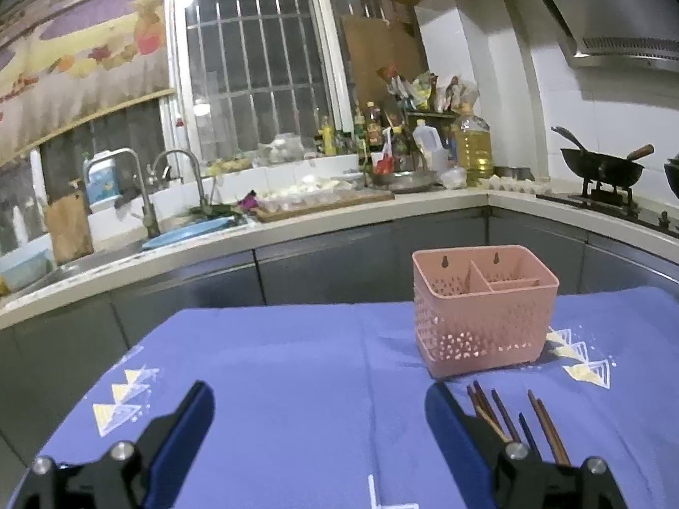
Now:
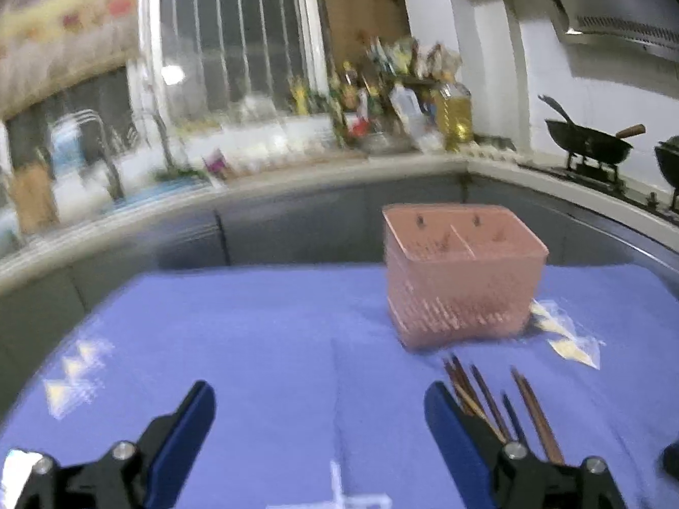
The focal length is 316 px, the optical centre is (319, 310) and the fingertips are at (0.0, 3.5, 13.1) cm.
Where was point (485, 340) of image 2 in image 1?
[505, 367]
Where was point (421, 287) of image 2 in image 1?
[445, 320]
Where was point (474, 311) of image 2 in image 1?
[493, 340]
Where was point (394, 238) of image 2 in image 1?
[421, 277]
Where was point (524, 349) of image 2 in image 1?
[540, 374]
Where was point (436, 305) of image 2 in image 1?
[459, 336]
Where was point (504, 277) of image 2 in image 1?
[520, 308]
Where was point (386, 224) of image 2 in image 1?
[414, 264]
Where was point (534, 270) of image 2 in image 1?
[548, 300]
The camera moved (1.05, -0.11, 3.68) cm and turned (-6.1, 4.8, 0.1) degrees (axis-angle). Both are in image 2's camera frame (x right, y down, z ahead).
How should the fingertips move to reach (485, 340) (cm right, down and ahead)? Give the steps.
Match in image 1: (505, 367)
Lens distortion: too large to triangulate
Estimated depth ≈ 30.6 cm
Right of the camera ≈ 18.0 cm
Down from the camera ≈ 3.3 cm
From the fingertips = (right, down, depth) − fingertips = (18.0, 3.3, 30.6) − (0.0, 3.5, 13.1) = (18.0, -0.2, 17.5) cm
Is that point where the fingertips would close? no
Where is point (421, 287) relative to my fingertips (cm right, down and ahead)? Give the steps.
Match in image 1: (445, 320)
Lens distortion: small
Corrected for the turn = (445, 320) rotated by (6.1, -4.8, -0.1) degrees = (415, 286)
Disparity in x = 415 − 421 = -6 px, too small to triangulate
Estimated depth ≈ 27.2 cm
Right of the camera ≈ 9.2 cm
Down from the camera ≈ -2.0 cm
From the fingertips = (right, down, depth) − fingertips = (9.2, -2.0, 27.2) − (0.0, 3.5, 13.1) = (9.2, -5.5, 14.1) cm
Is that point where the fingertips would close? no
